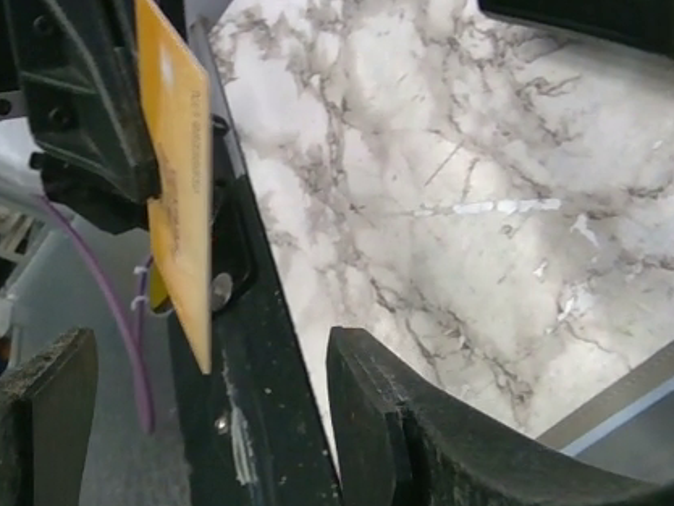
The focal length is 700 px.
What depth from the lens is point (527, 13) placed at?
34.7cm

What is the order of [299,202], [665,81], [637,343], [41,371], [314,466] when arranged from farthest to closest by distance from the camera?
[299,202] > [314,466] > [665,81] > [637,343] > [41,371]

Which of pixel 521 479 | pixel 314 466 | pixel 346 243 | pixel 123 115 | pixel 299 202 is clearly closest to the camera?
pixel 521 479

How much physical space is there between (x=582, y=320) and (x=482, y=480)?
25.3 cm

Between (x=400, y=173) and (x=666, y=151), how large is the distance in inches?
6.05

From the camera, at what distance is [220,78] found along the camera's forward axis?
26.20 inches

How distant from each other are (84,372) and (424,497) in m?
0.075

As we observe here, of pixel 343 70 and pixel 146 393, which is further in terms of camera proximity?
pixel 146 393

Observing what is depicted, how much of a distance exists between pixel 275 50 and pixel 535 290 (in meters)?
0.360

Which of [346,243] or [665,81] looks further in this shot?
[346,243]

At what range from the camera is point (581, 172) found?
0.334 meters

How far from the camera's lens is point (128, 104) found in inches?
7.15

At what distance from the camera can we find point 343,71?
50.9 cm

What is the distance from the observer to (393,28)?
480mm

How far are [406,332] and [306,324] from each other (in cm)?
8.5

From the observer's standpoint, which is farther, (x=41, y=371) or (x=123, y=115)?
(x=123, y=115)

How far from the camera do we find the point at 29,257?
938 mm

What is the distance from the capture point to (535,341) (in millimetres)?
320

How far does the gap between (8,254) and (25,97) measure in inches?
100.28

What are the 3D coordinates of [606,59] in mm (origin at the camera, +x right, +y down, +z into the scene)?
(125, -91, 345)

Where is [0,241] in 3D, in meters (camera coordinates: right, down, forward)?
(-1.279, -0.043, 2.524)

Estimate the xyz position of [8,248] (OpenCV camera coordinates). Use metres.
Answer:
(-1.239, -0.018, 2.509)

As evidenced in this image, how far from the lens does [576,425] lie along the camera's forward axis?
274 millimetres
